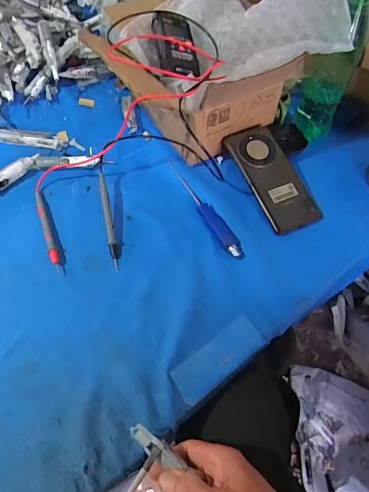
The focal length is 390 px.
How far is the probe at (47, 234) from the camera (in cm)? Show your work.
Edges: (37, 190), (56, 270)
Real size across the line of sight ~ 11.0 cm
Size in the image = sqrt((56 - 37)**2 + (270 - 190)**2) = 82 px
Depth = focal length * real size / size in the image = 390 * 11.0 / 82 = 52.3 cm
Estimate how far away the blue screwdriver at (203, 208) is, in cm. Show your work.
Edges: (171, 164), (240, 259)
Real size across the line of sight ~ 16.2 cm
Size in the image = sqrt((240 - 171)**2 + (259 - 164)**2) = 117 px
Depth = focal length * real size / size in the image = 390 * 16.2 / 117 = 54.0 cm
